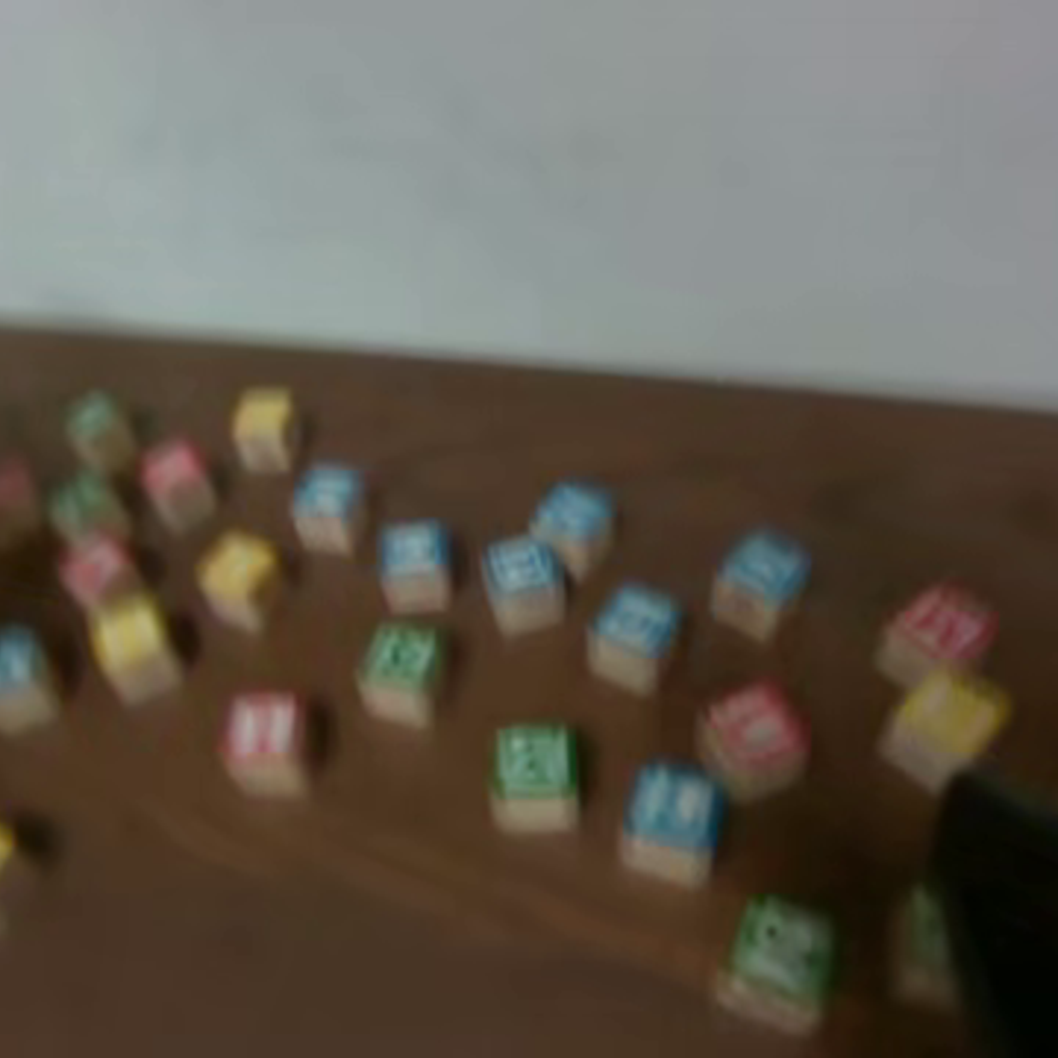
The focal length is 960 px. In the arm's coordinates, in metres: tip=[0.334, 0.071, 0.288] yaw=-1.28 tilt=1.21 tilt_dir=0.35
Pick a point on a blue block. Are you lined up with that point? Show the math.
Blue block: at (674, 818)
Spot straight below the gripper: below the picture
Gap right in the picture ≈ 0.055 m
Gap up in the picture ≈ 0.135 m
Picture right, in the arm's axes = (cos(yaw), sin(yaw)) = (cos(-1.28), sin(-1.28)) = (0.287, -0.958)
Picture up, in the arm's axes = (-sin(yaw), cos(yaw)) = (0.958, 0.287)
Move = gap right * picture right + gap up * picture up = 0.055 * (0.287, -0.958) + 0.135 * (0.958, 0.287) = (0.145, -0.014) m
Goal = tip + move = (0.334, 0.071) + (0.145, -0.014) = (0.479, 0.057) m
Distance to move = sqrt(0.145^2 + (-0.014)^2) = 0.146 m
Lined up (within 0.02 m)? 0.146 >= 0.02, so no
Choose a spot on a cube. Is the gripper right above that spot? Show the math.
Cube: at (536, 753)
Spot straight below the gripper: below the picture
Gap right in the picture ≈ 0.004 m
Gap up in the picture ≈ 0.167 m
Picture right, in the arm's axes = (cos(yaw), sin(yaw)) = (cos(-1.28), sin(-1.28)) = (0.287, -0.958)
Picture up, in the arm's axes = (-sin(yaw), cos(yaw)) = (0.958, 0.287)
Move = gap right * picture right + gap up * picture up = 0.004 * (0.287, -0.958) + 0.167 * (0.958, 0.287) = (0.161, 0.044) m
Goal = tip + move = (0.334, 0.071) + (0.161, 0.044) = (0.495, 0.115) m
Distance to move = sqrt(0.161^2 + 0.044^2) = 0.167 m
Lined up (within 0.02 m)? 0.167 >= 0.02, so no
